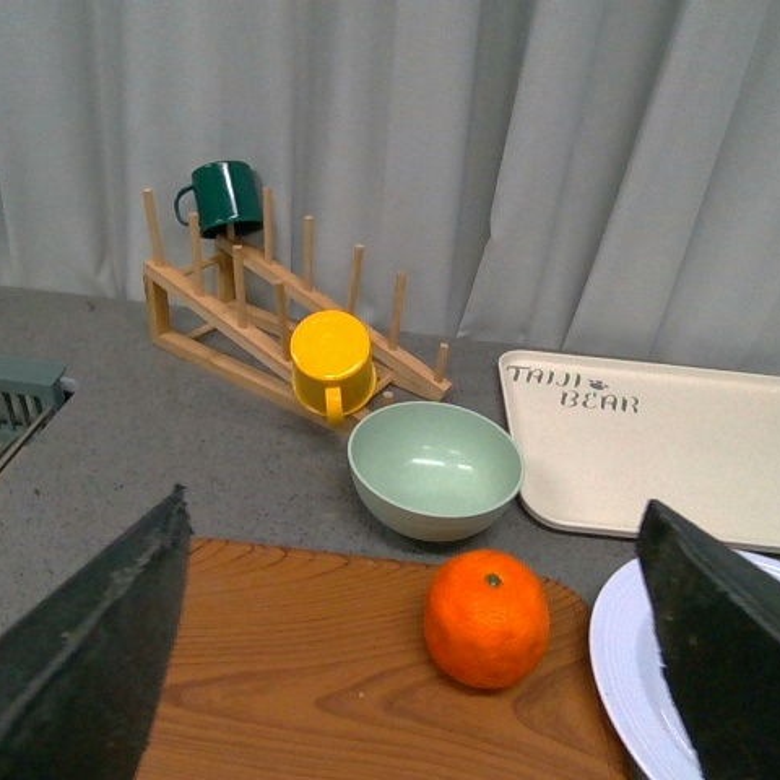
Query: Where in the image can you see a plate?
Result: (623, 658)
